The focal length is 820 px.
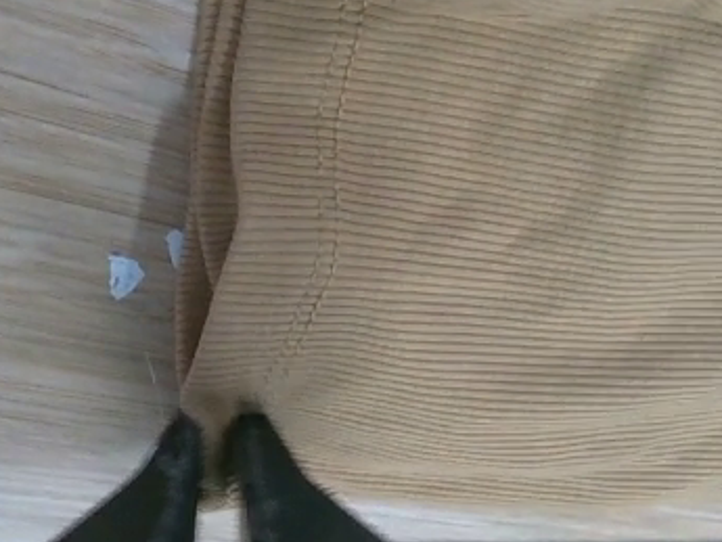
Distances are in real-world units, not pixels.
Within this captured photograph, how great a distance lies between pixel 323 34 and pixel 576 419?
9.1 centimetres

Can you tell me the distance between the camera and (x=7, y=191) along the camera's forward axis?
0.121 m

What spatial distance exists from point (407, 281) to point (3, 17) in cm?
7.6

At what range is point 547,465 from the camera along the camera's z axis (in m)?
0.174

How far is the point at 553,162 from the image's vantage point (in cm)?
14.8

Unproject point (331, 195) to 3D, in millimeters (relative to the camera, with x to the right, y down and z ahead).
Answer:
(-5, -12, 135)

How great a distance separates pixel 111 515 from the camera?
89mm

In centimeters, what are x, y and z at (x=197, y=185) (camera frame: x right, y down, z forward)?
(-2.6, -1.4, 12.9)

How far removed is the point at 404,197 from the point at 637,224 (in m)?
0.046

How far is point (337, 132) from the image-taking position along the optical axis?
0.436 feet

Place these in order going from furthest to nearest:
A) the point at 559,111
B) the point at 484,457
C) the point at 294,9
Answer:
1. the point at 484,457
2. the point at 559,111
3. the point at 294,9

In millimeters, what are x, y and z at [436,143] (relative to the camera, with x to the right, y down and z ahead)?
(12, -21, 139)

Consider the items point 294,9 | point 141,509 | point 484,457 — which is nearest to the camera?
point 141,509

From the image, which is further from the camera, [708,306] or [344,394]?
[708,306]

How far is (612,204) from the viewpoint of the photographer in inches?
6.06

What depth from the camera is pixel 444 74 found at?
5.33 inches

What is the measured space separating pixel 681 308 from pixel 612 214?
0.094 ft

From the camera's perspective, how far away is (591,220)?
0.154 metres

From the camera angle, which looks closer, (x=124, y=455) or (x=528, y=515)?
(x=124, y=455)

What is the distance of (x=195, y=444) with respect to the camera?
0.121 m

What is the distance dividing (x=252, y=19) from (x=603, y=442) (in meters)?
0.112

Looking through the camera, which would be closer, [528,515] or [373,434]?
[373,434]

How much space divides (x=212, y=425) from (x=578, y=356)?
7.1 centimetres
